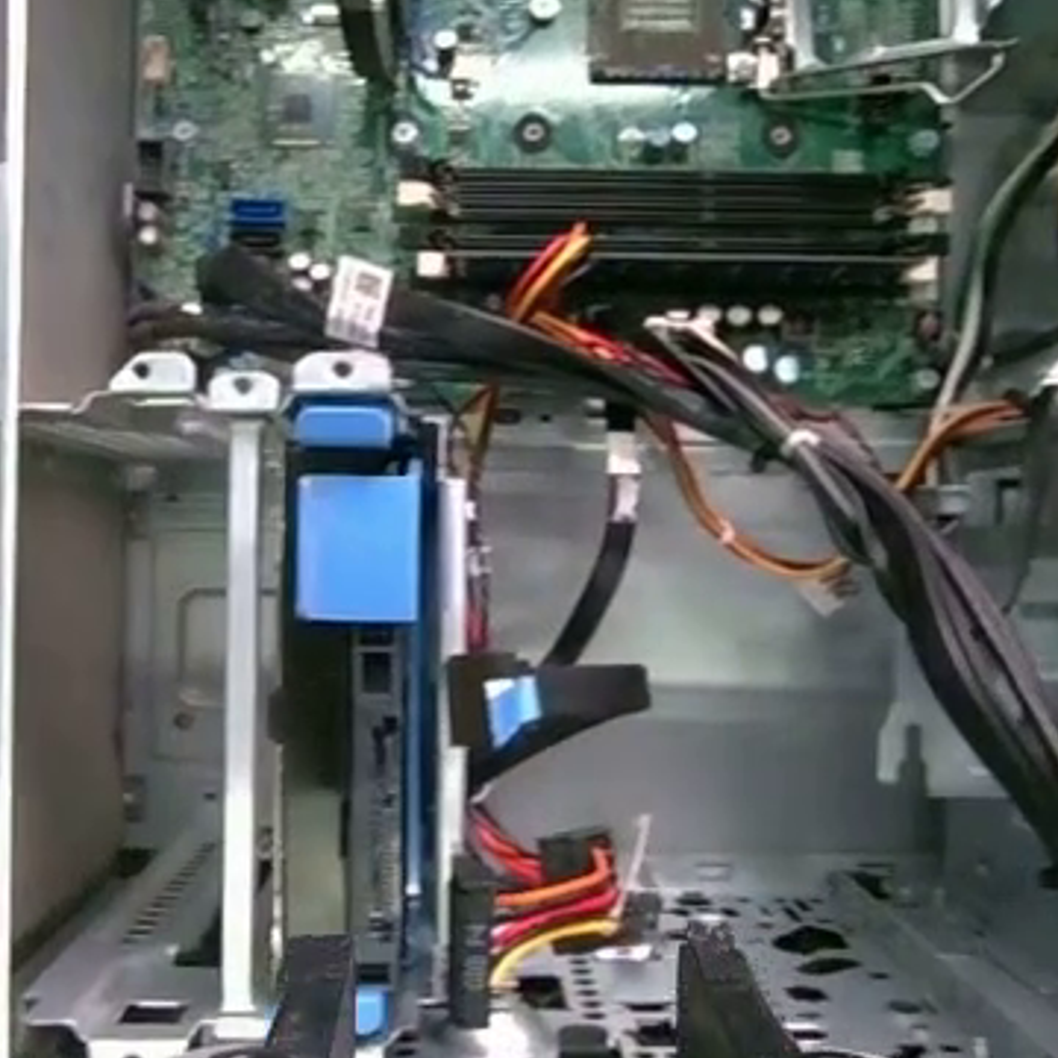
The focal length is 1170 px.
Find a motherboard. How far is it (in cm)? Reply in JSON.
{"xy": [448, 33], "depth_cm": 34.7}
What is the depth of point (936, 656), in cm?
24.5
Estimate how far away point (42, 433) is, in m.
0.25
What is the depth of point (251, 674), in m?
0.21
